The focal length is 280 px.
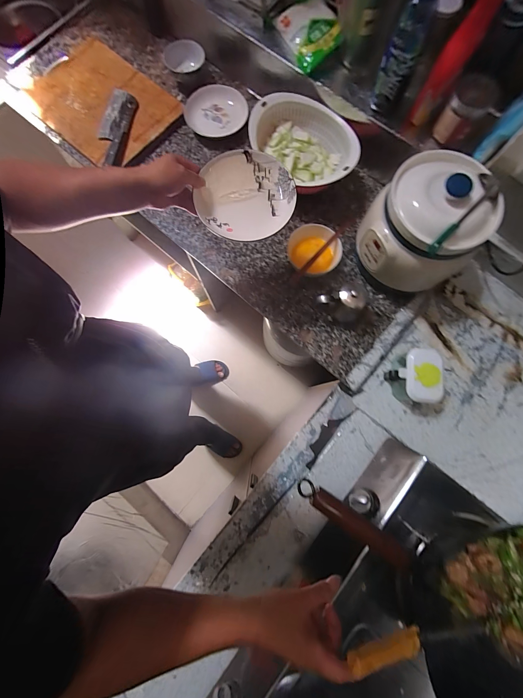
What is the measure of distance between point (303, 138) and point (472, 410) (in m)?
0.801

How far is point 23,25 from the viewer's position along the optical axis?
95.9 centimetres

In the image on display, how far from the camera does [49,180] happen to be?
0.384 m

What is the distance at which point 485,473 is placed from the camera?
63.4 cm

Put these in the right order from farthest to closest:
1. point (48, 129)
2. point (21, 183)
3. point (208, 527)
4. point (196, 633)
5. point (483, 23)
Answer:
point (208, 527)
point (48, 129)
point (483, 23)
point (21, 183)
point (196, 633)

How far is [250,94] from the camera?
79.6cm

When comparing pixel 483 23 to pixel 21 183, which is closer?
pixel 21 183

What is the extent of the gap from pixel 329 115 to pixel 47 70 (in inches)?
31.64

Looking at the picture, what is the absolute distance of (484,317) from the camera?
704mm

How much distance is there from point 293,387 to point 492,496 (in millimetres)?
845

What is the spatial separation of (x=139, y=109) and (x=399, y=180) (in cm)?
71.4

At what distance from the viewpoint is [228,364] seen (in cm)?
145.0

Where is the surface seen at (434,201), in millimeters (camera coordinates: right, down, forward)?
(322, -275, 518)

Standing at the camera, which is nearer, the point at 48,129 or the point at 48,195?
the point at 48,195

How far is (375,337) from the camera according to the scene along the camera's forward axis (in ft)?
2.232

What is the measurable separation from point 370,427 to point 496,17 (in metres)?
0.771

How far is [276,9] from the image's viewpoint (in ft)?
2.196

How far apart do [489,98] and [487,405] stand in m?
0.659

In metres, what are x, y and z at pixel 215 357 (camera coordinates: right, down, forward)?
(-0.241, 0.043, 1.472)

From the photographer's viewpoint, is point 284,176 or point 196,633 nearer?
point 196,633

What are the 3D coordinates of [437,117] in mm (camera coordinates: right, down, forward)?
(375, -493, 593)

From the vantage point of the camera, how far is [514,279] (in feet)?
2.198

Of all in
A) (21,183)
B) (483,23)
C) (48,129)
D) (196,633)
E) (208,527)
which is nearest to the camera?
(196,633)
